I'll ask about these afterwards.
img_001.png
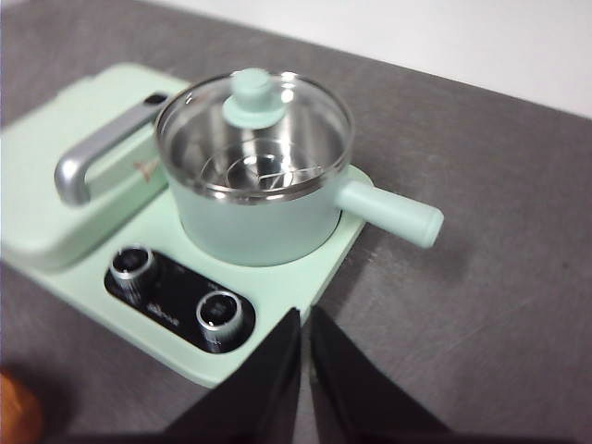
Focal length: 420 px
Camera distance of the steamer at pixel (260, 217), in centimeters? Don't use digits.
thirty centimetres
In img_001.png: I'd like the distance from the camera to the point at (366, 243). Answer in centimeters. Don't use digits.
forty-four centimetres
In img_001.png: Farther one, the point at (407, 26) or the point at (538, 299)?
the point at (407, 26)
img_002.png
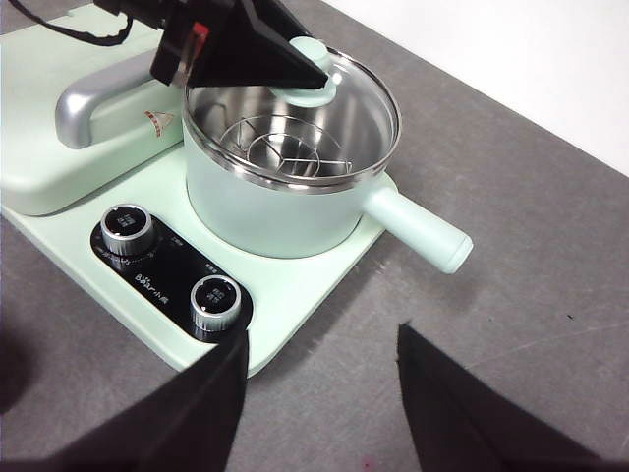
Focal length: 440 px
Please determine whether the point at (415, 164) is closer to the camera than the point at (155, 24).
no
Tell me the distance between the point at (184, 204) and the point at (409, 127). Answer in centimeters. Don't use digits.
thirty-three centimetres
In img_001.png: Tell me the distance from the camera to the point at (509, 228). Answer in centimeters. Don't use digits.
forty-six centimetres
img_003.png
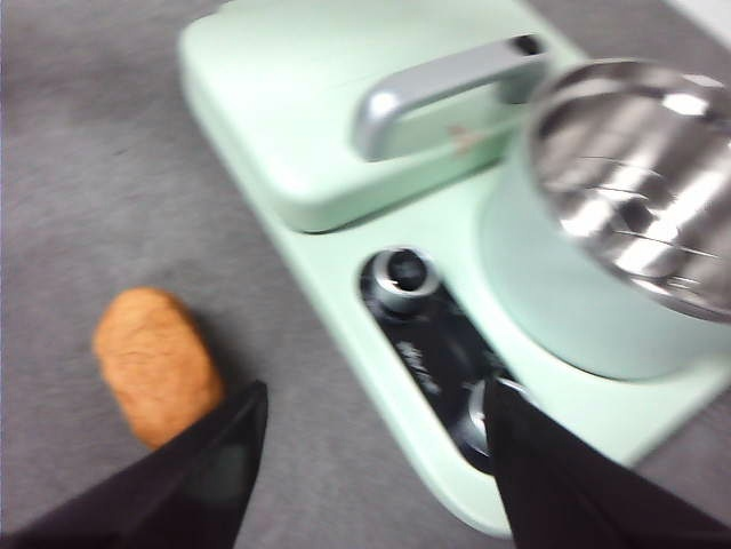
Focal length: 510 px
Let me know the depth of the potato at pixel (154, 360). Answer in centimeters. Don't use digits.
twenty-six centimetres
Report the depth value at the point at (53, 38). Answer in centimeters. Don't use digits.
forty-three centimetres
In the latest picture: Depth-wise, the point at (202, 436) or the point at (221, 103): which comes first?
the point at (202, 436)
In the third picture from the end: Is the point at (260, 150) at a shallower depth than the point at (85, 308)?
no
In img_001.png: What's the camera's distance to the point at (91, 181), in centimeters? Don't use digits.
thirty-five centimetres
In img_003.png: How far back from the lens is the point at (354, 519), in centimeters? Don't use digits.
twenty-eight centimetres
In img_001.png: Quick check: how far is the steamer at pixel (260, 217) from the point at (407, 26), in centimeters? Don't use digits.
fifty centimetres
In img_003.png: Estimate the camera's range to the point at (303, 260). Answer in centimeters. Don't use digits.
twenty-nine centimetres
